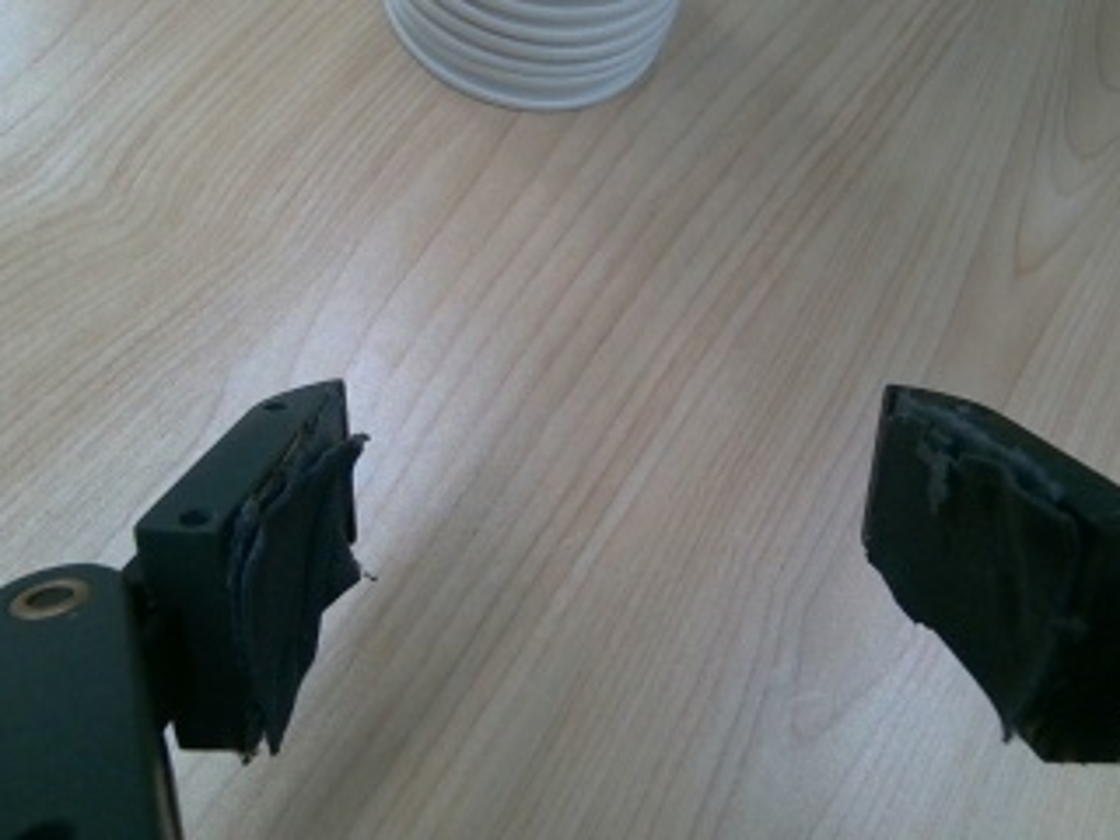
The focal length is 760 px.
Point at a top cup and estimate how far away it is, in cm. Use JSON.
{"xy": [533, 54], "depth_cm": 16.2}
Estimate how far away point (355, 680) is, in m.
0.14
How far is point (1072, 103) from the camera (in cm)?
21.0
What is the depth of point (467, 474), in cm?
15.0
